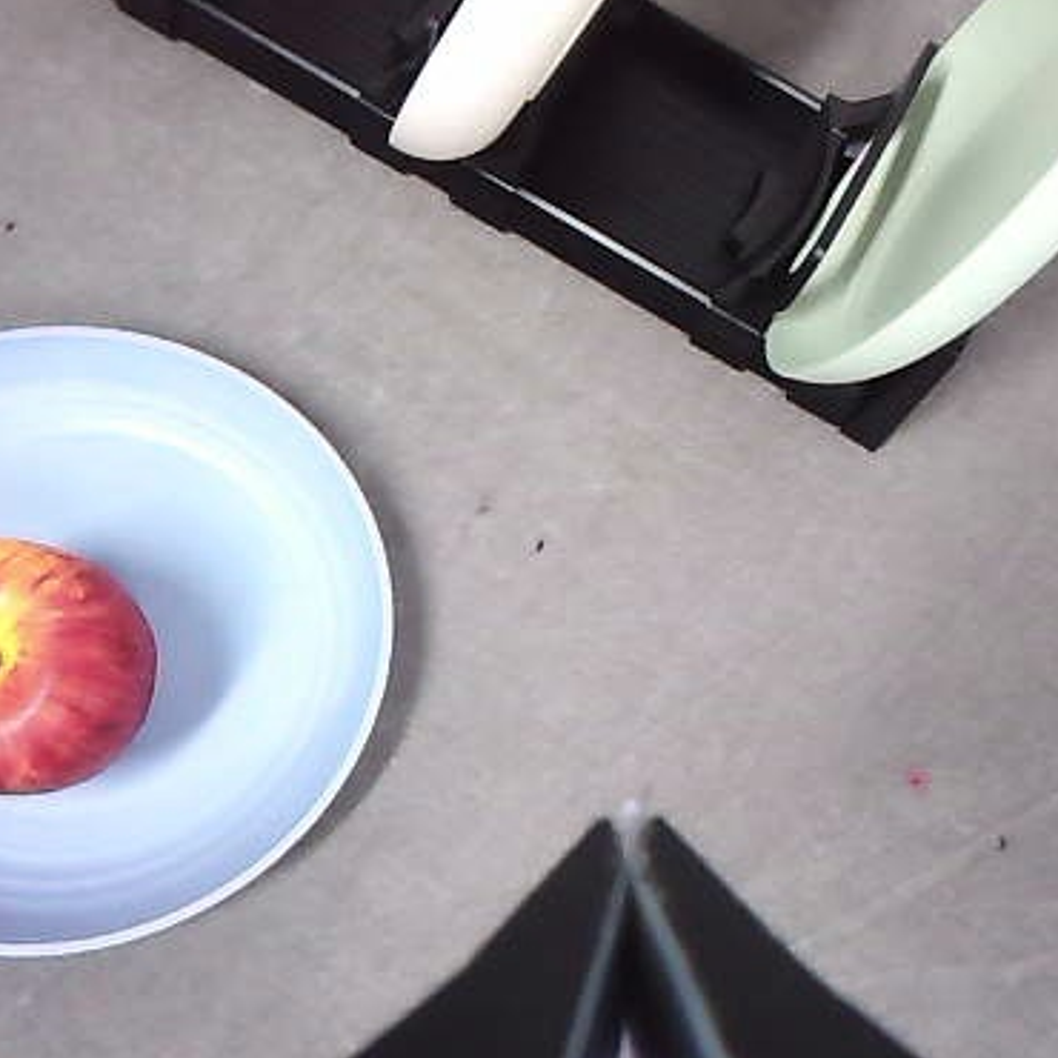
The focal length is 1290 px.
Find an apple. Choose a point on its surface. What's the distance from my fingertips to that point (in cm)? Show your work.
Where the fingertips would meet: pixel (633, 851), depth ≈ 13.4 cm
Apple: pixel (12, 656), depth ≈ 35.5 cm
Ahead = object depth − fingertip depth = 35.5 − 13.4 = 22.1 cm
Right of the fingertips ≈ -17.0 cm
Down from the fingertips ≈ -1.1 cm
Straight-line distance = √(ahead² + right² + down²) = √(22.1² + (-17.0)² + (-1.1)²) = 27.9 cm
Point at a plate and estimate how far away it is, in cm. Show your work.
Location: (112, 447)
Edges: (44, 330), (44, 953)
Size in pixels = 953 − 330 = 623 px
Actual size ≈ 20.7 cm
Depth = focal length × actual size ÷ size in pixels = 1290 × 20.7 ÷ 623 = 42.9 cm
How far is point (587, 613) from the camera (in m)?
0.460
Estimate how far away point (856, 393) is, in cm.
47.6
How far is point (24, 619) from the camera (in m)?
0.358
